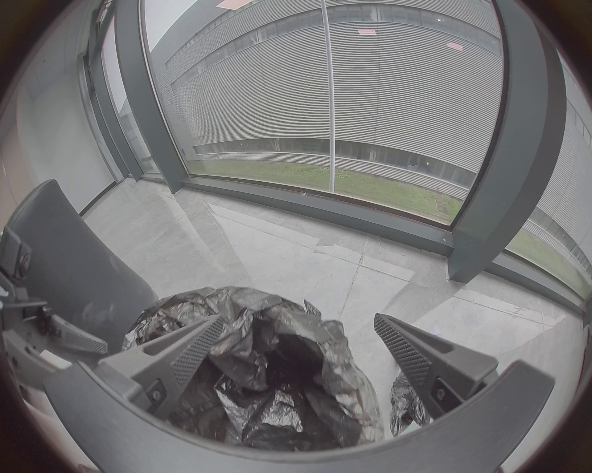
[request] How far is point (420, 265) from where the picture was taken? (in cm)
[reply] approximately 36.8 cm
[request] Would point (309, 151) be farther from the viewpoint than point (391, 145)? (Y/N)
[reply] Y
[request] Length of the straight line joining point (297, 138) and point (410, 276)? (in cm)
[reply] approximately 52.3 cm
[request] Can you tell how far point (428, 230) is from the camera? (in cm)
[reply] approximately 38.8 cm
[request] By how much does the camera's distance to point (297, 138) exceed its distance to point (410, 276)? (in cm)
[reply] approximately 10.6 cm
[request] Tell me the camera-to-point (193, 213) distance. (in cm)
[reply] approximately 67.3 cm
